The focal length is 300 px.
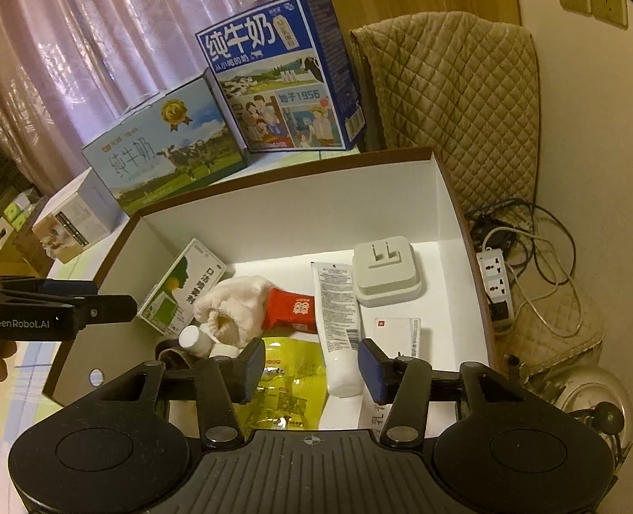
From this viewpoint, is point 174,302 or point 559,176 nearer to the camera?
point 174,302

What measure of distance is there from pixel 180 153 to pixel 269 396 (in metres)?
0.459

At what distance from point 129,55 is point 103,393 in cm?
160.4

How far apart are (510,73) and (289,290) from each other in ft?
2.078

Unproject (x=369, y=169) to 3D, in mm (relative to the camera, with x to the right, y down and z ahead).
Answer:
(47, -78, 267)

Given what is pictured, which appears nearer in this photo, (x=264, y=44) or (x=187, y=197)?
(x=187, y=197)

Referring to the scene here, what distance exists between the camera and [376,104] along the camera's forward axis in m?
0.550

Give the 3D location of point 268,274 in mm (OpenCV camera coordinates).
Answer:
(-56, 21, 362)

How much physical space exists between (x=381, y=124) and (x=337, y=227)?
0.355m

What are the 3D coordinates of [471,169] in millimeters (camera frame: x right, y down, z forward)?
(356, -204, 630)

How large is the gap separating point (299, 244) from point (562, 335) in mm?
564

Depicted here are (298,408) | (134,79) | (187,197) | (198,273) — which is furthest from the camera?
(134,79)

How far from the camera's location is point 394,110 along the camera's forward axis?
1.772 ft

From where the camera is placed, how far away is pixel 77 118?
1.155 meters

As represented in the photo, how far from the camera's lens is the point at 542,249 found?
0.620 metres

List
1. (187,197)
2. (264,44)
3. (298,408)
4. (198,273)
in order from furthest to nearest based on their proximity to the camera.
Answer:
(264,44) → (198,273) → (187,197) → (298,408)

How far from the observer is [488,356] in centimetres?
12.7

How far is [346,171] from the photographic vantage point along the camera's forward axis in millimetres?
272

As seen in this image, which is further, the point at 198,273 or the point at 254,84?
the point at 254,84

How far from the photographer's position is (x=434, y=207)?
0.940 feet

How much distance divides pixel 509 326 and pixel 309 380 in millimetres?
476

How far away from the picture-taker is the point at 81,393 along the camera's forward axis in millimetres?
218

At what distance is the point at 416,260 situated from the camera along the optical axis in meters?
0.313
